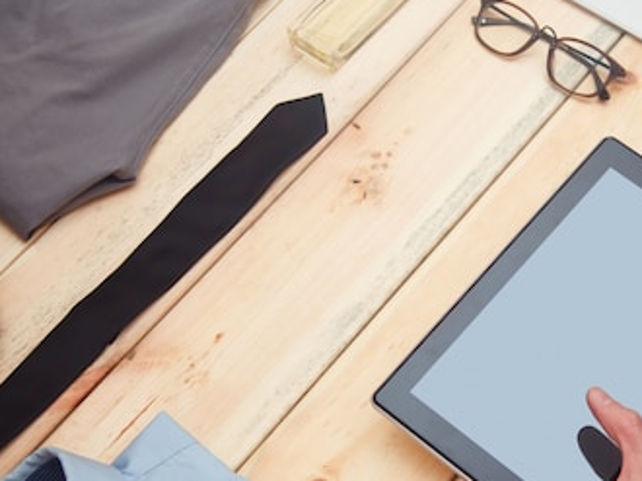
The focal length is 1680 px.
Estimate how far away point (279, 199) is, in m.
1.34
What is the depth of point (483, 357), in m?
1.19
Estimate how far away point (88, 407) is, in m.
1.28
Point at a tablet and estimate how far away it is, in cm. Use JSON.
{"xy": [580, 333], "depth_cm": 120.4}
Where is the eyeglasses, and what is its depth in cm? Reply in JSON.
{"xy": [561, 51], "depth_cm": 136.8}
